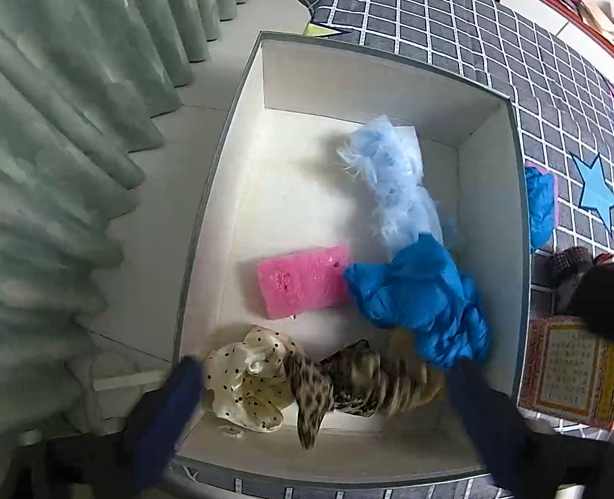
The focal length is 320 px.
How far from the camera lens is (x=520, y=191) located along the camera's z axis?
0.607ft

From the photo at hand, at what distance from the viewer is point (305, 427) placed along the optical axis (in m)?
0.161

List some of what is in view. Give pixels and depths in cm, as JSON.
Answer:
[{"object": "pink sponge", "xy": [302, 284], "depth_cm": 23.3}, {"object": "white-lined box", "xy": [492, 208], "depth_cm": 21.9}, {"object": "pale blue fluffy cloth", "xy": [393, 177], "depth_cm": 23.7}, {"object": "cream dotted scrunchie", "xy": [250, 383], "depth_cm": 19.1}, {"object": "crumpled blue glove", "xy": [424, 300], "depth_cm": 18.5}, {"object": "brown patterned scrunchie", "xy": [359, 386], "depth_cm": 19.0}]

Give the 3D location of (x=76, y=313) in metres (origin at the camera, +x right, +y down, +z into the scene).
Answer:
(-0.594, 0.150, 0.656)

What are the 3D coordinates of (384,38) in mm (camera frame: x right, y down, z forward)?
(89, -258, 320)

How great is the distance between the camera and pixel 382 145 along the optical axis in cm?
24.0

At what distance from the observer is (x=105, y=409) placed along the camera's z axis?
0.690m

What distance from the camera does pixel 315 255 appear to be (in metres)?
0.237

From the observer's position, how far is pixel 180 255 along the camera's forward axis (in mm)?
808

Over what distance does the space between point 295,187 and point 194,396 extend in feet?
0.668

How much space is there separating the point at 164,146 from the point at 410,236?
877 millimetres

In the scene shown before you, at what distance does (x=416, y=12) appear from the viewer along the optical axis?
34.1 centimetres

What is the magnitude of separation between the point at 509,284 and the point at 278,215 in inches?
7.26

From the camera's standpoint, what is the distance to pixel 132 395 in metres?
0.709

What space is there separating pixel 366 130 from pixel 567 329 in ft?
0.725

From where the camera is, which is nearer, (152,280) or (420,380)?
(420,380)

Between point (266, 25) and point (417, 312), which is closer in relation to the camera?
point (417, 312)

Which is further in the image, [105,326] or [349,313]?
[105,326]
